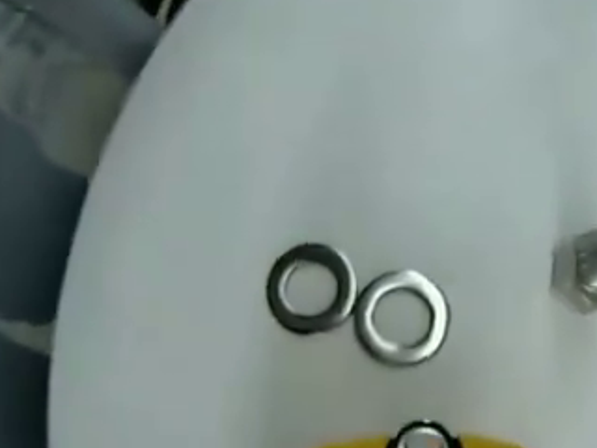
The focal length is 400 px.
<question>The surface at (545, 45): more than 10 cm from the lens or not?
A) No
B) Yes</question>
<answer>B</answer>
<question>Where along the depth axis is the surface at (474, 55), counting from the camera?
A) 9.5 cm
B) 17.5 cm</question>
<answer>B</answer>
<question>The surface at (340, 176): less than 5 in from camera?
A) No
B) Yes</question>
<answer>A</answer>
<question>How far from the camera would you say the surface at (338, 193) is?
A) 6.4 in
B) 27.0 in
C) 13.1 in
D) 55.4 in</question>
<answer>A</answer>
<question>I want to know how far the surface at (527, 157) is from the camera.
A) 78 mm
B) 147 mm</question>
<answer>B</answer>
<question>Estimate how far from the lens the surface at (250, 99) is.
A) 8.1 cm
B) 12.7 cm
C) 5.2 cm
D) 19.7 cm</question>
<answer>D</answer>
